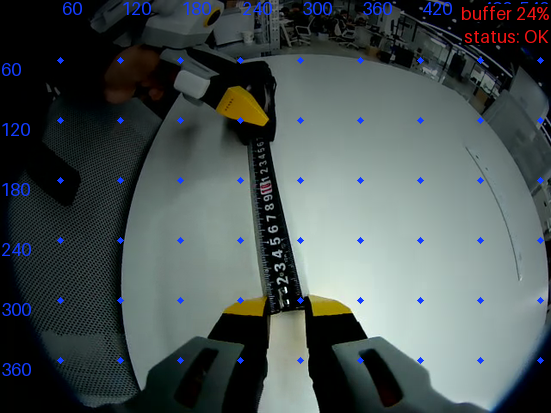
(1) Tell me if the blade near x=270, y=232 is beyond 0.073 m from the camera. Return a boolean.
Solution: true
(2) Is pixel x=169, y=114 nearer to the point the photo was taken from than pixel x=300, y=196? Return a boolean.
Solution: false
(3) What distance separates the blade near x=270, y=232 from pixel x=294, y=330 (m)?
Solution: around 0.078 m
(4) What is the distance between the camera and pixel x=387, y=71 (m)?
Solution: around 0.368 m
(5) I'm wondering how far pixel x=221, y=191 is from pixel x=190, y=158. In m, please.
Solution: around 0.075 m
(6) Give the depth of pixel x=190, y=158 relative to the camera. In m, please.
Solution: around 0.198 m
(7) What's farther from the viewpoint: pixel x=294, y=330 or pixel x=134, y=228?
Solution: pixel x=134, y=228
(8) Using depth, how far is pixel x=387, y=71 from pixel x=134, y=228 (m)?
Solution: around 0.702 m
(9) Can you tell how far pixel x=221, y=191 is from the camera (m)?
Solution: around 0.173 m
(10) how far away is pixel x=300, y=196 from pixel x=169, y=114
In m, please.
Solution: around 0.301 m
